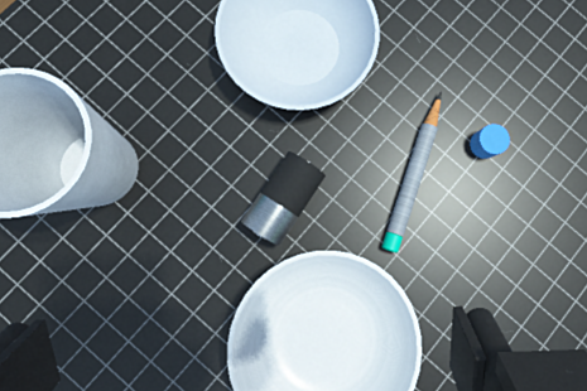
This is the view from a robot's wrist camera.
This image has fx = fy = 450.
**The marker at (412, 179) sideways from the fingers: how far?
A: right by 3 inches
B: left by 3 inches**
A

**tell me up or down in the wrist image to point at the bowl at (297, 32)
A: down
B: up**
B

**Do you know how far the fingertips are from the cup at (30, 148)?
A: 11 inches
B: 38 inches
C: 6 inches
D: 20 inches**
A

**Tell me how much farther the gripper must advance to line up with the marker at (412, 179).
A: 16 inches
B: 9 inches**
B

